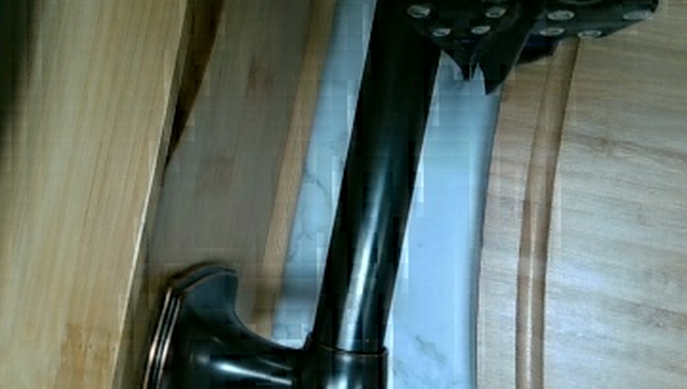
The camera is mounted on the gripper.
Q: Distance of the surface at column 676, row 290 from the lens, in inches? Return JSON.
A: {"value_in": 8.2}
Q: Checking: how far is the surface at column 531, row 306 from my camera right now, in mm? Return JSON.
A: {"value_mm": 221}
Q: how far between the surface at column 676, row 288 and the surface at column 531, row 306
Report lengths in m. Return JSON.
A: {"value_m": 0.050}
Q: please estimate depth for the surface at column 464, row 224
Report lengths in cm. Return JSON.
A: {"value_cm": 22.8}
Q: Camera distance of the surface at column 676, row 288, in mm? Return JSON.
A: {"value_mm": 207}
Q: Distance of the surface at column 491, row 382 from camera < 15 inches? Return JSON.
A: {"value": true}
